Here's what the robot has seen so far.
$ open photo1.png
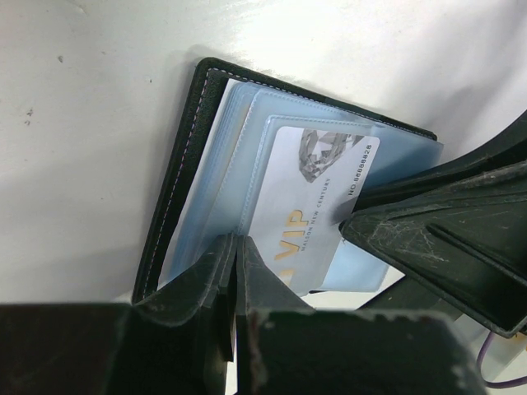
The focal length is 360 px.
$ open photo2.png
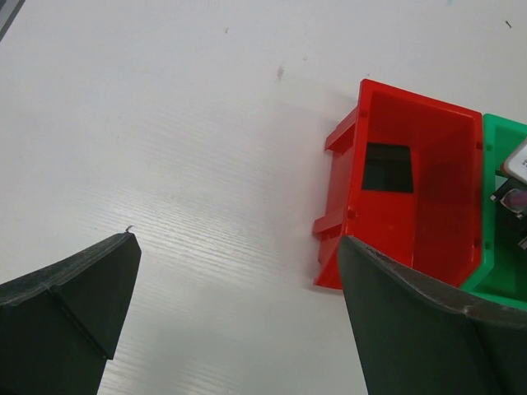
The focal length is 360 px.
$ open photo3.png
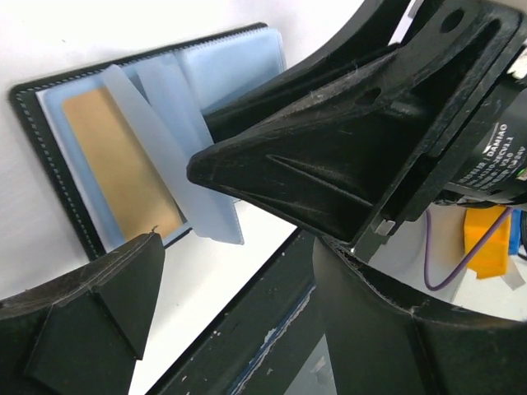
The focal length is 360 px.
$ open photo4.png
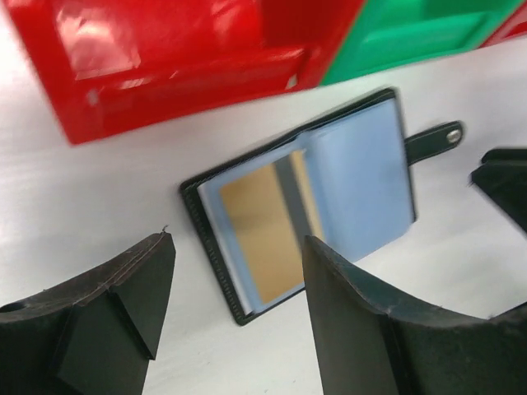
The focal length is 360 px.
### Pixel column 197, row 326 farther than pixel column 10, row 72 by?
About 73 millimetres

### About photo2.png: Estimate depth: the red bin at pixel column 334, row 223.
About 302 millimetres

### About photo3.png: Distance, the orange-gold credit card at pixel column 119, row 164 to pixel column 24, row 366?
About 130 millimetres

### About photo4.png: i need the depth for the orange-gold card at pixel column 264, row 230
About 217 millimetres

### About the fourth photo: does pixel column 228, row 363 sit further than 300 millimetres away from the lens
Nope

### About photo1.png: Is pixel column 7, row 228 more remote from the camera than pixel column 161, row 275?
Nope

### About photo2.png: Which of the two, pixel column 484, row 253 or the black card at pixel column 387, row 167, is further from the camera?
The black card at pixel column 387, row 167

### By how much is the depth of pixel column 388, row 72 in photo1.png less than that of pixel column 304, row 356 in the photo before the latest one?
187 millimetres

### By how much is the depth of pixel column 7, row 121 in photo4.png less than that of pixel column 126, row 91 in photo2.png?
196 millimetres

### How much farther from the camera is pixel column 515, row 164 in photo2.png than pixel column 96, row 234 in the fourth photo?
59 millimetres

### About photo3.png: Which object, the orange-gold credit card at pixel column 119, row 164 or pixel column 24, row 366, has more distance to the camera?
The orange-gold credit card at pixel column 119, row 164

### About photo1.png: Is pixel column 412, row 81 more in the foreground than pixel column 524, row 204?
Nope

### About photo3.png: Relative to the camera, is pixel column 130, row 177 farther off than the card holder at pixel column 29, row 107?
Yep

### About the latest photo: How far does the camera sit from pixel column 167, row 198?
About 187 millimetres

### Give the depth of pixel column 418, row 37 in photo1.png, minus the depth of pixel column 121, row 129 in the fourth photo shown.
36 millimetres

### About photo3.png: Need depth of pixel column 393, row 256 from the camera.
About 507 millimetres

